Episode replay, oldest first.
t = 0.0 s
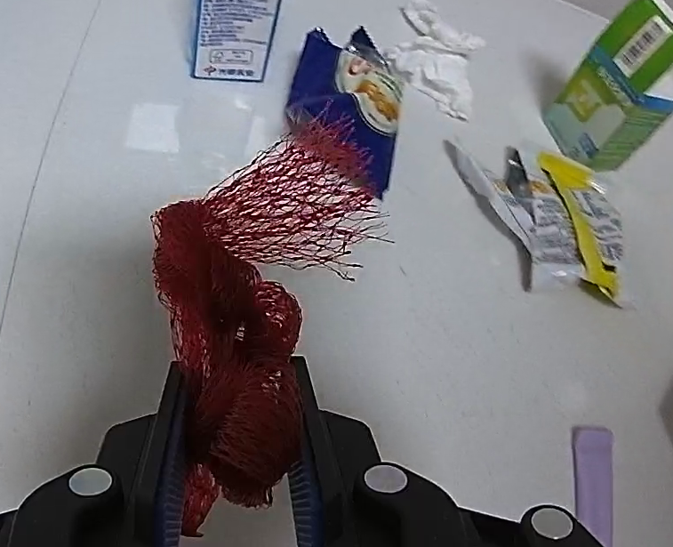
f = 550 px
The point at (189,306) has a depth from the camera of 11.4 cm.
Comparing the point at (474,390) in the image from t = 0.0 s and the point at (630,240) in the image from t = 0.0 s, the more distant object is the point at (630,240) in the image from t = 0.0 s.
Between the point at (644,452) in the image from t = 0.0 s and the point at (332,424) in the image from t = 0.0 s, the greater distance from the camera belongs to the point at (644,452) in the image from t = 0.0 s.
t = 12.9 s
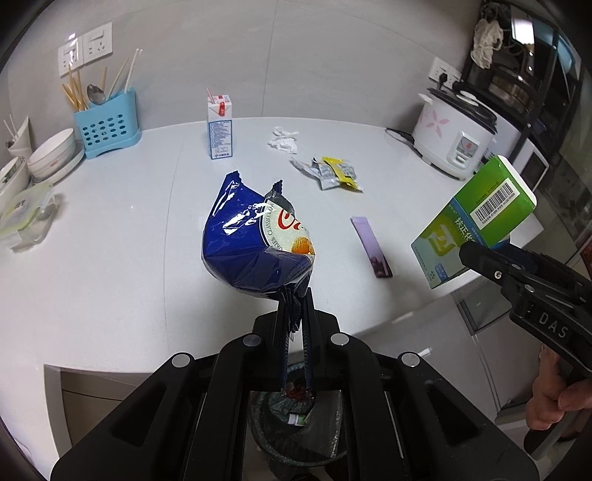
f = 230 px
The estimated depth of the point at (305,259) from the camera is 10.1 cm.
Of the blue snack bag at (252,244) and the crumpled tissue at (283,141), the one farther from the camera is the crumpled tissue.
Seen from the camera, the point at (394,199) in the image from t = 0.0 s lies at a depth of 27.8 cm.
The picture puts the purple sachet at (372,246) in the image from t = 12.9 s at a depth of 30.7 cm.
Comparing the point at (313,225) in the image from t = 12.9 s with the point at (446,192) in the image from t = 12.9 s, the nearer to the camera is the point at (313,225) in the image from t = 12.9 s.
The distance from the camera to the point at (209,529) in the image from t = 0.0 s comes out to 18.3 cm.
